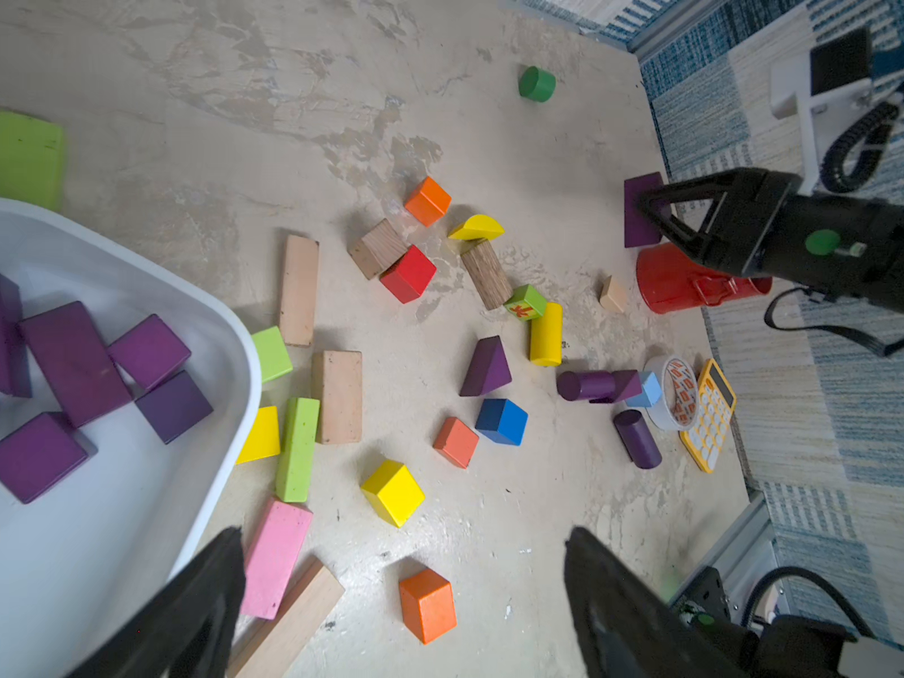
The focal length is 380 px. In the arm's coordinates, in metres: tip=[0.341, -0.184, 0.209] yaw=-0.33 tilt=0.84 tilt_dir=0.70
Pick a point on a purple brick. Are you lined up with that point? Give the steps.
Purple brick: at (91, 391)
Going straight down, the gripper lands at: (268, 467)
Offset right in the picture ≈ -0.097 m
Offset up in the picture ≈ 0.043 m
Picture right, in the arm's axes = (cos(yaw), sin(yaw)) = (cos(-0.33), sin(-0.33)) = (0.946, -0.324)
Picture up, in the arm's axes = (-sin(yaw), cos(yaw)) = (0.324, 0.946)
Move = offset right × picture right + offset up × picture up = -0.097 × (0.946, -0.324) + 0.043 × (0.324, 0.946) = (-0.078, 0.072) m
New position = tip + move = (0.341, -0.184) + (-0.078, 0.072) = (0.263, -0.112) m
Length of the move = √((-0.078)² + 0.072²) = 0.106 m
Lined up (within 0.02 m)? 0.106 ≥ 0.02, so no
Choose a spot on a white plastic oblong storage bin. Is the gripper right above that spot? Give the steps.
White plastic oblong storage bin: at (12, 585)
Going straight down, the gripper lands at: (268, 467)
Offset right in the picture ≈ -0.119 m
Offset up in the picture ≈ -0.046 m
Picture right, in the arm's axes = (cos(yaw), sin(yaw)) = (cos(-0.33), sin(-0.33)) = (0.946, -0.324)
Picture up, in the arm's axes = (-sin(yaw), cos(yaw)) = (0.324, 0.946)
Move = offset right × picture right + offset up × picture up = -0.119 × (0.946, -0.324) + (-0.046) × (0.324, 0.946) = (-0.127, -0.005) m
New position = tip + move = (0.341, -0.184) + (-0.127, -0.005) = (0.214, -0.189) m
Length of the move = √((-0.127)² + (-0.005)²) = 0.127 m
Lined up (within 0.02 m)? 0.127 ≥ 0.02, so no
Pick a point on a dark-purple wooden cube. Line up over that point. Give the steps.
Dark-purple wooden cube: at (174, 405)
Going straight down, the gripper lands at: (268, 467)
Offset right in the picture ≈ -0.058 m
Offset up in the picture ≈ 0.036 m
Picture right, in the arm's axes = (cos(yaw), sin(yaw)) = (cos(-0.33), sin(-0.33)) = (0.946, -0.324)
Picture up, in the arm's axes = (-sin(yaw), cos(yaw)) = (0.324, 0.946)
Move = offset right × picture right + offset up × picture up = -0.058 × (0.946, -0.324) + 0.036 × (0.324, 0.946) = (-0.043, 0.053) m
New position = tip + move = (0.341, -0.184) + (-0.043, 0.053) = (0.298, -0.131) m
Length of the move = √((-0.043)² + 0.053²) = 0.068 m
Lined up already (within 0.02 m)? 0.068 ≥ 0.02, so no
